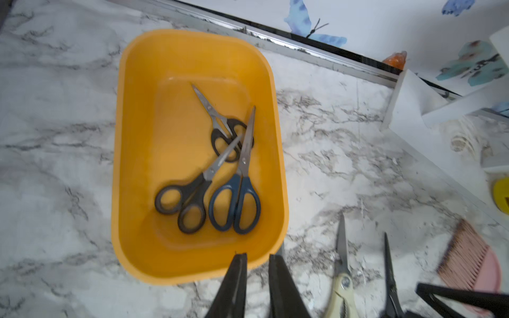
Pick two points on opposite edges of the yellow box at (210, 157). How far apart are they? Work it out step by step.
Real size ≈ 16.5 cm
Edges: (114, 157), (282, 157)
Size in pixels = 282 − 114 = 168 px
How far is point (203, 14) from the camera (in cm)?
30.2
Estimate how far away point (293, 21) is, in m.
0.320
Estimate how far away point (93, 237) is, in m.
0.200
